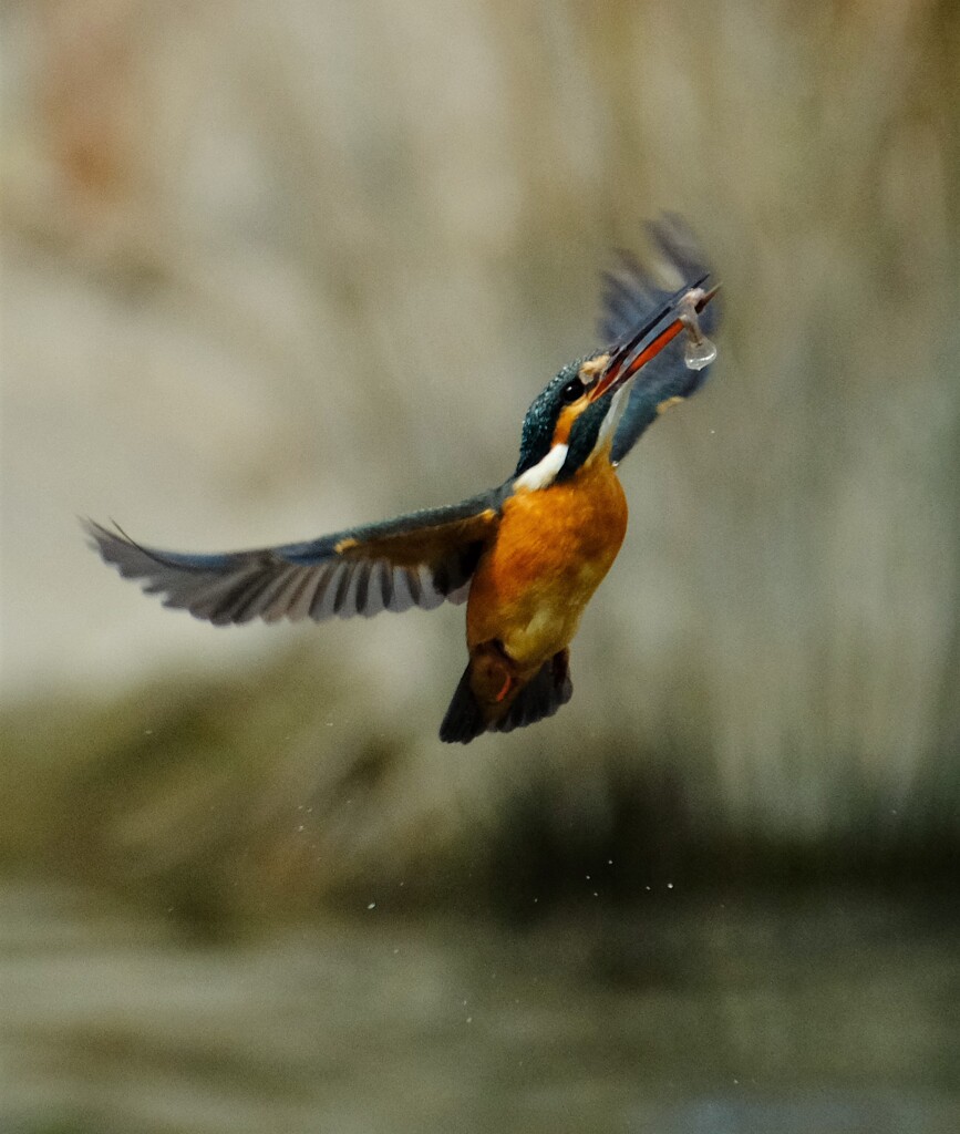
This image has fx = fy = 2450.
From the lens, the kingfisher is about 670 mm away.
